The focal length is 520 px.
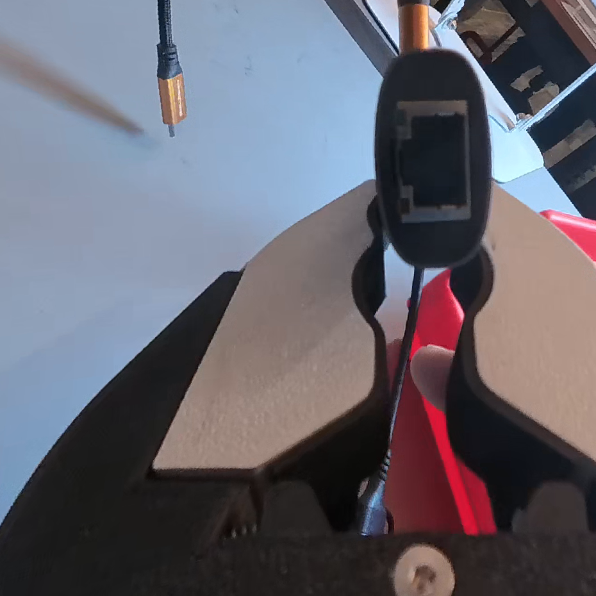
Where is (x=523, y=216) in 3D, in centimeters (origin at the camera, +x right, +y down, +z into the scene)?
(4.7, -1.7, 10.0)

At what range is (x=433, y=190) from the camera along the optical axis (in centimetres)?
6.6

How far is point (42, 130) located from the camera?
0.705 feet

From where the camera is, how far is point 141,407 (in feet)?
0.264

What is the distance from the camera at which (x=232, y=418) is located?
7.6cm

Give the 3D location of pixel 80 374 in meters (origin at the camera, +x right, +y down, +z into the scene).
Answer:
(-0.063, 0.021, 0.186)

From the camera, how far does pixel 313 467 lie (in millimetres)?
72

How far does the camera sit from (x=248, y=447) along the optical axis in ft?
0.238

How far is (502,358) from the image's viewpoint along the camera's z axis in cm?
7.4

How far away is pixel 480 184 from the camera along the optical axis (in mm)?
64

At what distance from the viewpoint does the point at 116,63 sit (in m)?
0.248
